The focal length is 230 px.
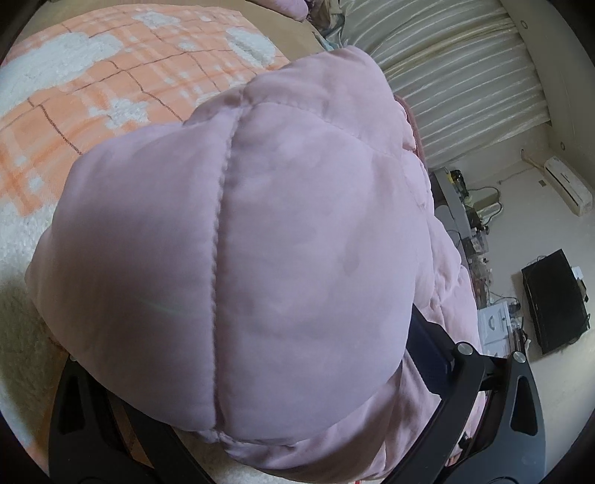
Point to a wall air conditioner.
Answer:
(569,186)

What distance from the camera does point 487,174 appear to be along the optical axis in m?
2.100

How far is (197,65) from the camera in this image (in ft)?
0.556

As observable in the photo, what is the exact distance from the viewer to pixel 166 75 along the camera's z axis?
13.9 centimetres

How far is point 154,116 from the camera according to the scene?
0.403 ft

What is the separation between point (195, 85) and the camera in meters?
0.161

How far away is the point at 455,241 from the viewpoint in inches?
63.03

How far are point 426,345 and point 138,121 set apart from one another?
202 mm

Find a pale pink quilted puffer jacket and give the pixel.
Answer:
(298, 242)

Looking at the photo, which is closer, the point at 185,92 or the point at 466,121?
the point at 185,92

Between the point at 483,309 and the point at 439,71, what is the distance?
2229 mm

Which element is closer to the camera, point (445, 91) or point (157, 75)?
point (157, 75)

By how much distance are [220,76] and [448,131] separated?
8.792 ft

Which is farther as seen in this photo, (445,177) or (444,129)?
(445,177)

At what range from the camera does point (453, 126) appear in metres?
1.877

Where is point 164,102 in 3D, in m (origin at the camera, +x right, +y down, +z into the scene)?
(-0.103, -0.104, 0.132)

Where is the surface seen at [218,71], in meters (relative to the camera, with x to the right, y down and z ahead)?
(-0.086, -0.180, 0.189)

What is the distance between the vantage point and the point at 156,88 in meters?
0.129

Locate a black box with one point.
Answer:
[554, 302]

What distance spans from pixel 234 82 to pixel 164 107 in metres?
0.108
